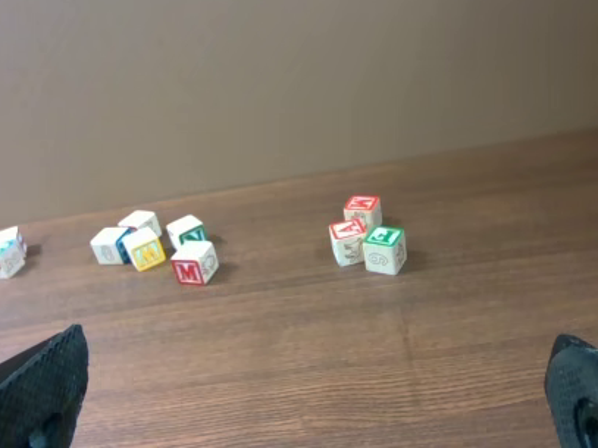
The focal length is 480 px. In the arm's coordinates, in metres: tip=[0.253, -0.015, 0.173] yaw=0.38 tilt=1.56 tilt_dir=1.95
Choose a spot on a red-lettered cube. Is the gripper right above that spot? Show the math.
Red-lettered cube: pixel (196, 263)
Spot straight below the gripper: below the image
Offset right in the image ≈ -0.141 m
Offset up in the image ≈ 0.295 m
Image right, in the arm's axes = (cos(yaw), sin(yaw)) = (cos(0.38), sin(0.38)) = (0.929, 0.371)
Image up, in the arm's axes = (-sin(yaw), cos(yaw)) = (-0.371, 0.929)
Move = offset right * image right + offset up * image up = -0.141 * (0.929, 0.371) + 0.295 * (-0.371, 0.929) = (-0.240, 0.222) m
Goal = tip + move = (0.253, -0.015) + (-0.240, 0.222) = (0.013, 0.207) m
Length of the move = sqrt((-0.240)^2 + 0.222^2) = 0.327 m
Lined up (within 0.02 m)? 0.327 >= 0.02, so no
